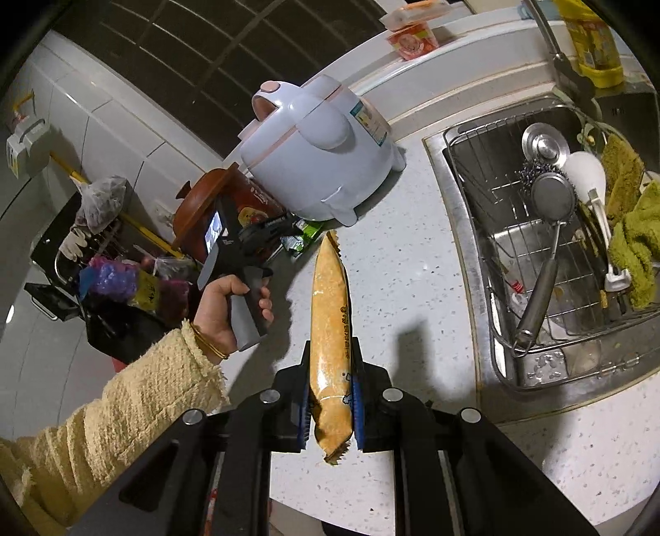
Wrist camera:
Range to the spot at pixel (515, 344), in inches? Answer in a sentence. Answer: Relative to the camera, the spot at pixel (515, 344) sits at a depth of 5.5 in.
Range to the spot at pixel (157, 239), in inches? Answer in a sentence. Answer: Relative to the camera, the spot at pixel (157, 239) sits at a depth of 28.9 in.
Range to the spot at pixel (363, 490), in inches? Answer in a sentence. Answer: Relative to the camera, the spot at pixel (363, 490) sits at a depth of 6.1 in.
